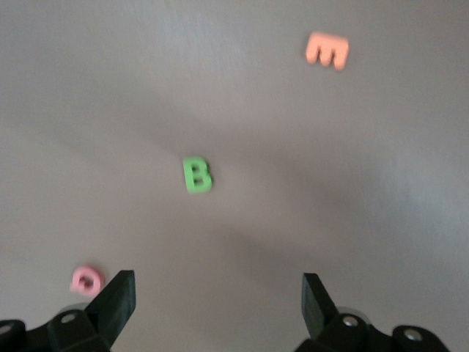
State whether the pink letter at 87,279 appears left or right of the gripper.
Left

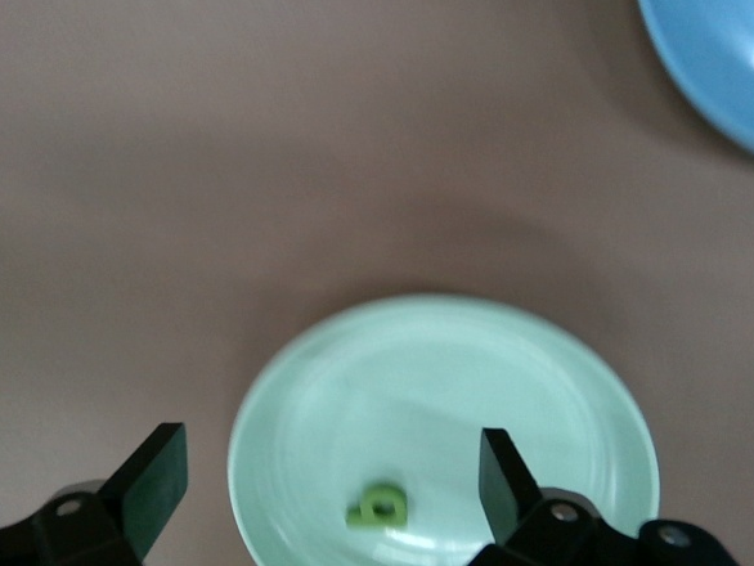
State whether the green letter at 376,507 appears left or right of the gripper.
Right

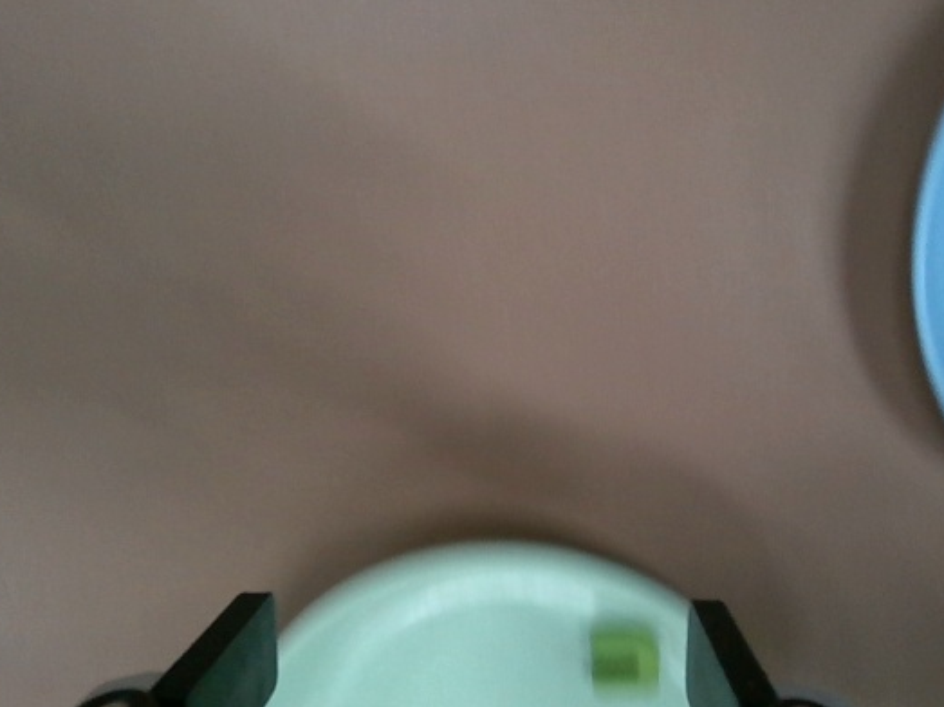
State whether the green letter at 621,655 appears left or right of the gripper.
Right

